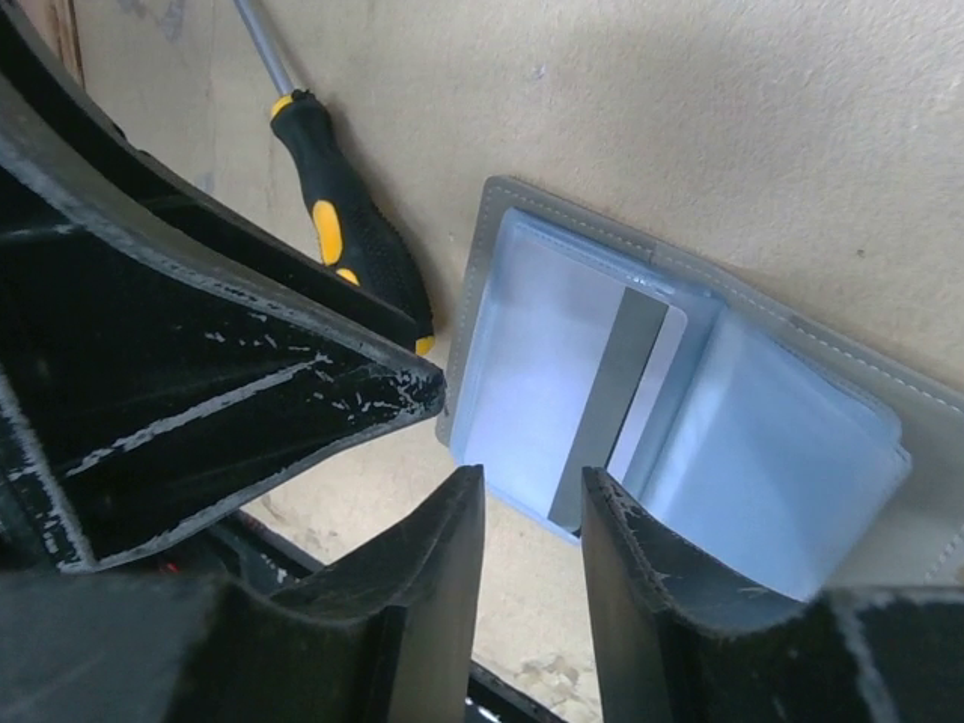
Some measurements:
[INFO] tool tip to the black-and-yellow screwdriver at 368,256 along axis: 9.3 cm.
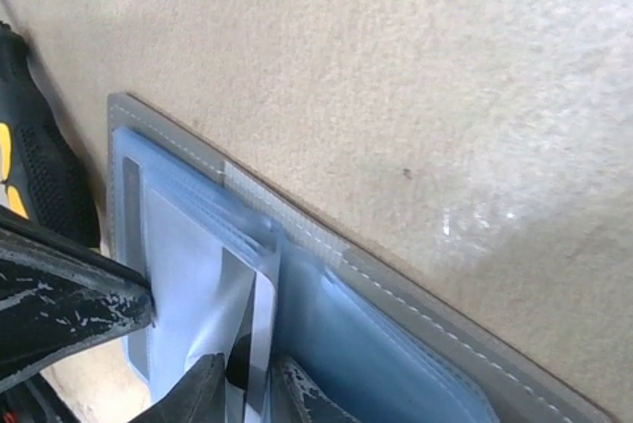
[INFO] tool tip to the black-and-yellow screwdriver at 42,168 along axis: 8.4 cm.
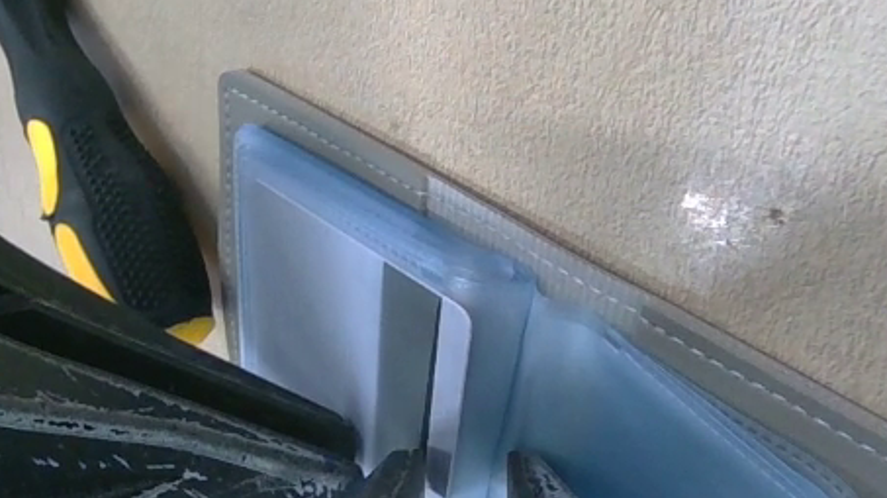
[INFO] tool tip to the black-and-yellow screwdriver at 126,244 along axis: 5.9 cm.
